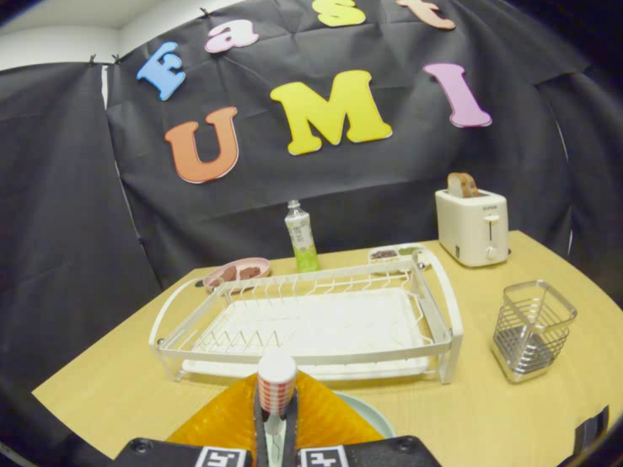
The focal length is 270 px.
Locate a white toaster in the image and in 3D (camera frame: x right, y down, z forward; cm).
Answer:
[472, 224], at (36.3, -3.5, 53.2)

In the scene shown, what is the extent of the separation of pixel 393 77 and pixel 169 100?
885 millimetres

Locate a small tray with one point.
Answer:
[395,254]

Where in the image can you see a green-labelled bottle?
(301, 238)

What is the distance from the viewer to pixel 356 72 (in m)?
0.793

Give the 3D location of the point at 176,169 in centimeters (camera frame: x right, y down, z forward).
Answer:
(-53.3, -31.4, 98.0)

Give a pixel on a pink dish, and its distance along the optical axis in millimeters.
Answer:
[240, 266], 844 millimeters

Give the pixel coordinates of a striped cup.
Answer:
(276,379)

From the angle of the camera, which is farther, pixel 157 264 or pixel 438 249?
pixel 157 264

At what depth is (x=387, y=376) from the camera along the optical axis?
0.282 metres

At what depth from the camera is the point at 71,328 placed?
627mm

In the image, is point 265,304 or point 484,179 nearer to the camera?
point 265,304

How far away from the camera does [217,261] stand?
104.4 cm

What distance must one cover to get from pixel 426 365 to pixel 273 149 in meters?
0.869

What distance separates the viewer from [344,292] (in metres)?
0.554

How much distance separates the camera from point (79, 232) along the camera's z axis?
761 millimetres

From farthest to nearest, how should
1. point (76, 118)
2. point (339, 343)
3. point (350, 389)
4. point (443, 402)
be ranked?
point (76, 118)
point (339, 343)
point (350, 389)
point (443, 402)

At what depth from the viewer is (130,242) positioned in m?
1.008

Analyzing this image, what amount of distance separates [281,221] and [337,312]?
56.1 cm

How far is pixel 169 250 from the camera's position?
3.501 feet

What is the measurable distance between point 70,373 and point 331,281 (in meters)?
0.676

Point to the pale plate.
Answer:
(372, 417)

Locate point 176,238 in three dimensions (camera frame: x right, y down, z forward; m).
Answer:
(-0.570, 0.010, 1.058)
